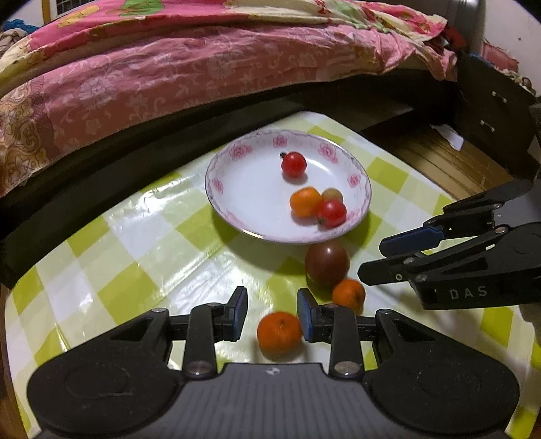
Q: Is the small round red tomato at [293, 163] too wide for the fingers, given they open to 6 centimetres? (Y/N)
A: N
Q: Ignoring left and right, is the large orange mandarin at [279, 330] up or down from the small round red tomato at [293, 163] in the picture?
A: down
Q: To end up at the small round red tomato at [293, 163], does the large orange mandarin have to move farther from the camera or closer to it?
A: farther
